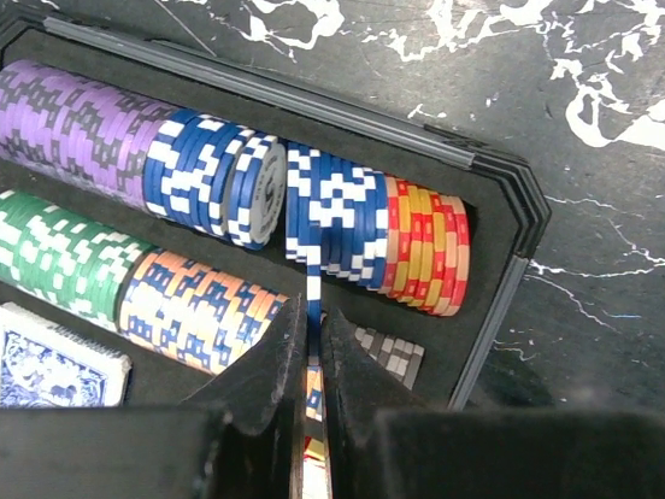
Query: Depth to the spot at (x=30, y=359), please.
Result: 219 mm
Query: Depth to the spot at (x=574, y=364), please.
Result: 219 mm
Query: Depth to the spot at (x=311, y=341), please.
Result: 127 mm
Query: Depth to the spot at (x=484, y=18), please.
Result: 192 mm
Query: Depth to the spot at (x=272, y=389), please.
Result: 83 mm
